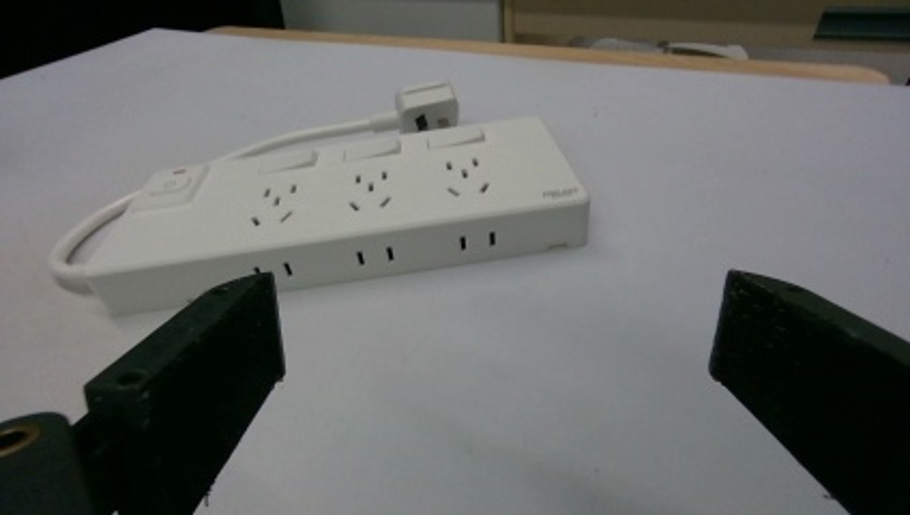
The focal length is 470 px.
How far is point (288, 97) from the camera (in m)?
0.382
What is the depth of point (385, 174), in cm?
22.6
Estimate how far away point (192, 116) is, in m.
0.374
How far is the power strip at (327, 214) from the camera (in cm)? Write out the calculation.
Real size ≈ 21.0 cm
Endpoints: (99, 248), (576, 178)
Size in pixels = sqrt((576 - 99)^2 + (248 - 178)^2) = 482 px
Distance = focal length * real size / size in pixels = 470 * 21.0 / 482 = 20.5 cm
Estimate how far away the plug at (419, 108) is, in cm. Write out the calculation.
Real size ≈ 3.6 cm
Endpoints: (397, 112), (456, 102)
Size in pixels = sqrt((456 - 397)^2 + (112 - 102)^2) = 60 px
Distance = focal length * real size / size in pixels = 470 * 3.6 / 60 = 28.2 cm
